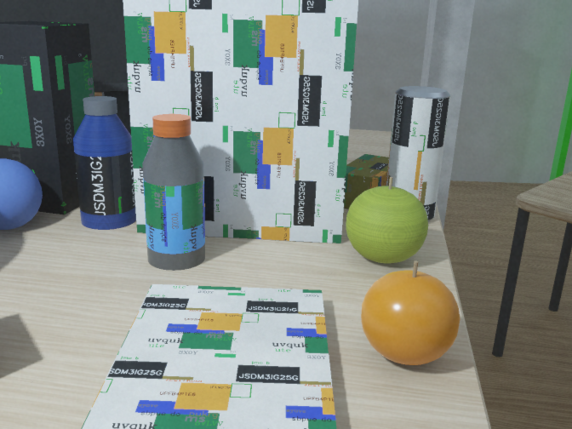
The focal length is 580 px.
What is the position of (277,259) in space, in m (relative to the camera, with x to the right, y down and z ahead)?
(-0.007, 0.039, 0.505)

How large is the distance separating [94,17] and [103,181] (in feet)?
0.950

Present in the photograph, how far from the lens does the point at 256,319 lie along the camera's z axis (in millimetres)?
383

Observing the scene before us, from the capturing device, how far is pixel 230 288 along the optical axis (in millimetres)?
423

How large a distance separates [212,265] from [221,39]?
0.622 feet

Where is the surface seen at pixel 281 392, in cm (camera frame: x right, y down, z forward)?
(-0.3, 9.6, 31.3)

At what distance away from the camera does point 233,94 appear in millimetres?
498

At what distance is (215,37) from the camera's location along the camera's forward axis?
48.3cm

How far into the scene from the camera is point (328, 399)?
30.9 centimetres

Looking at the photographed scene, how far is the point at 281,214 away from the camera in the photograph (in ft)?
1.751

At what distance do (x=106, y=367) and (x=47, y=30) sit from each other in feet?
1.102

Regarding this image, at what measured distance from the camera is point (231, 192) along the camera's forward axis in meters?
0.529

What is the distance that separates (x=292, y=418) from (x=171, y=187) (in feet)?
0.728

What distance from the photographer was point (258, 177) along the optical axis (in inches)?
20.59

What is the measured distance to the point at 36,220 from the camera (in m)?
0.570

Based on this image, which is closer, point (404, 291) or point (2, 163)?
point (404, 291)

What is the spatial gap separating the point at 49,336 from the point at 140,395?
10.8cm

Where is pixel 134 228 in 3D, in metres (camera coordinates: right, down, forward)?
(-0.148, 0.014, 0.560)

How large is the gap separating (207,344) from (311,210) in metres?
0.209
